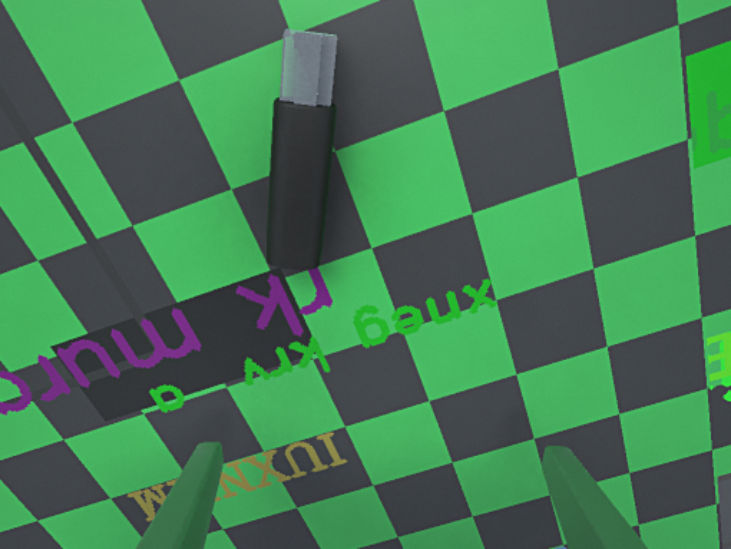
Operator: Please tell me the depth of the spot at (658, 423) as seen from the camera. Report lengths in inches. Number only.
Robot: 7.2
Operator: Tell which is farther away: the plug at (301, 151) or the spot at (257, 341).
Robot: spot at (257, 341)
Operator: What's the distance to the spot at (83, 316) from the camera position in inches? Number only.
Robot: 5.9
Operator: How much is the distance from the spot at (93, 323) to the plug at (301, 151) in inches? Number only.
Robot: 3.3
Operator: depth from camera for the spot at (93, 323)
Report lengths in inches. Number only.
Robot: 5.9
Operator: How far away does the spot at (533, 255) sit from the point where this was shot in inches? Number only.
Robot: 5.9
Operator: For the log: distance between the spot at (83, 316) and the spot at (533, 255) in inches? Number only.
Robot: 5.1
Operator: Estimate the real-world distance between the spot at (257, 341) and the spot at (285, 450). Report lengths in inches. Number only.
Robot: 1.7
